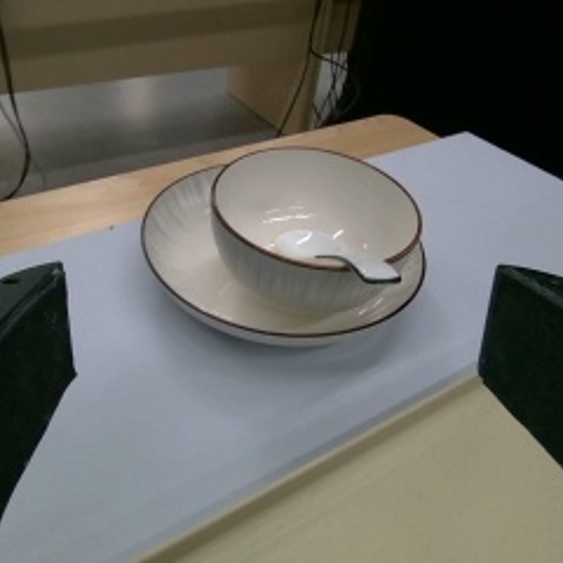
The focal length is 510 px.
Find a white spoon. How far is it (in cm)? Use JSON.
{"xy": [303, 242], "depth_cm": 31.8}
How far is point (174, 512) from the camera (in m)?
0.224
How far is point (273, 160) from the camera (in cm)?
31.8
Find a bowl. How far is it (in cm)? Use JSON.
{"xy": [289, 191], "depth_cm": 32.2}
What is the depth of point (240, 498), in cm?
23.1
